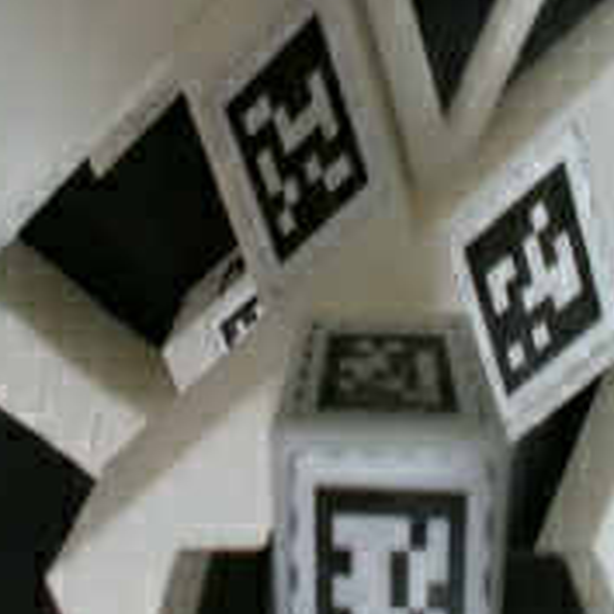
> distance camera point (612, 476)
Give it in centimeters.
18.4 centimeters
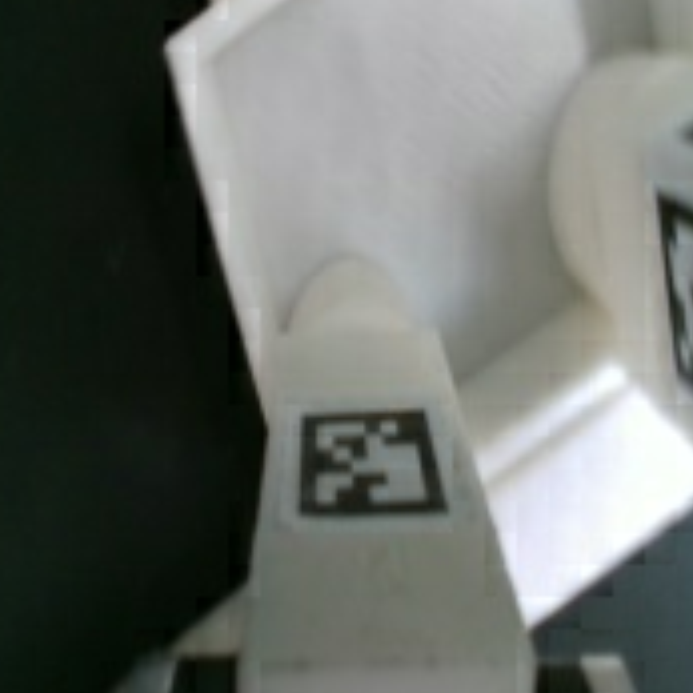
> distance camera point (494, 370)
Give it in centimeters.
15.1 centimeters
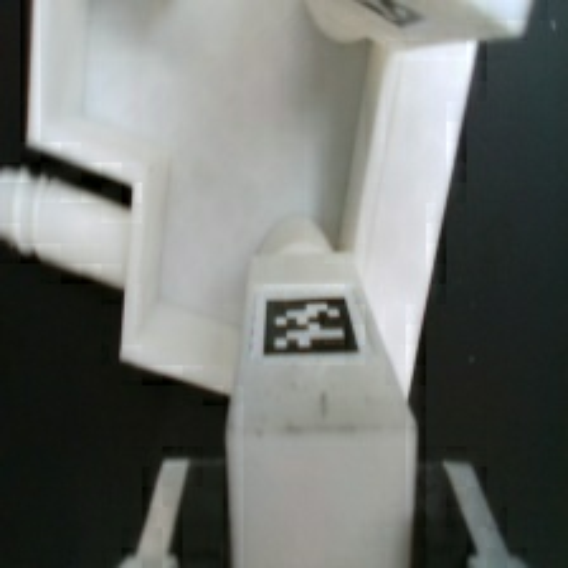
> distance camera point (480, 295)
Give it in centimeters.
15.8 centimeters
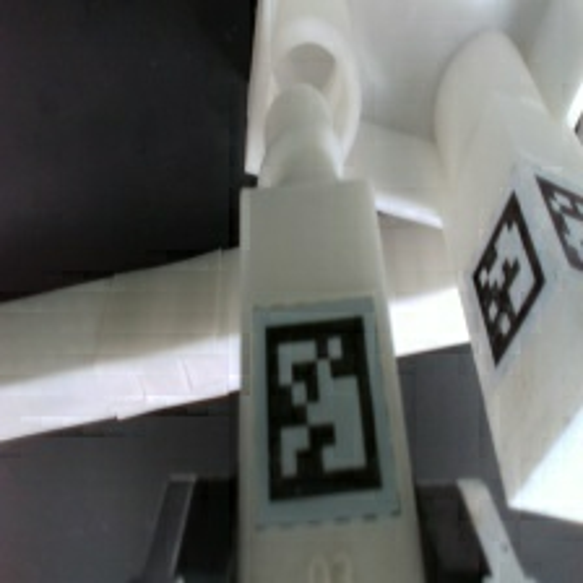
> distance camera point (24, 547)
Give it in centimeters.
29.6 centimeters
